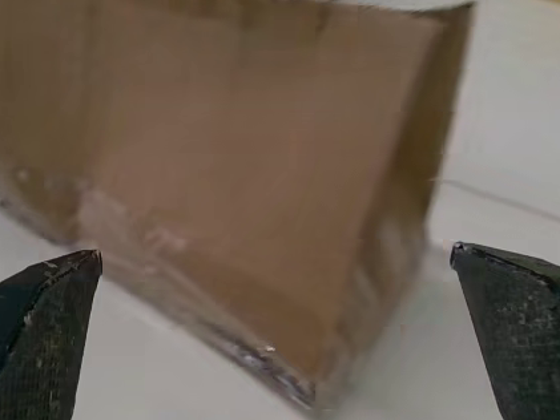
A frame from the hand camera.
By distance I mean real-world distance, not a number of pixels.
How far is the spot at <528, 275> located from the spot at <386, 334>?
Roughly 12.6 cm.
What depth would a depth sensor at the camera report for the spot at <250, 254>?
Roughly 16.9 cm.
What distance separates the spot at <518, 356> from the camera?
Roughly 8.4 cm.
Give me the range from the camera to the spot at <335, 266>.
Roughly 15.3 cm.
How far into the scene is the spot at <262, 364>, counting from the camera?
Roughly 19.0 cm.
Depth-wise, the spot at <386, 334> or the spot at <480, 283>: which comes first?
The spot at <480, 283>.
